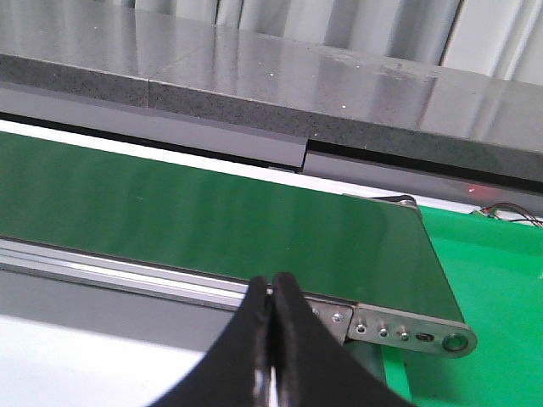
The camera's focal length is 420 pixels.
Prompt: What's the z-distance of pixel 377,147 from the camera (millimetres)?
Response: 568 mm

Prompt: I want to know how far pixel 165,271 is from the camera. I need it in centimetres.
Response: 27.8 cm

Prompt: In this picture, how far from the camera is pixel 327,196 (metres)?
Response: 0.403 m

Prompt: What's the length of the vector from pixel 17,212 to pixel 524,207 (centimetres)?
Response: 62.5 cm

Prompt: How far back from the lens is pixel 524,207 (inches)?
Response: 23.8 in

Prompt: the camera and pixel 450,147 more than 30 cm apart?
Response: yes

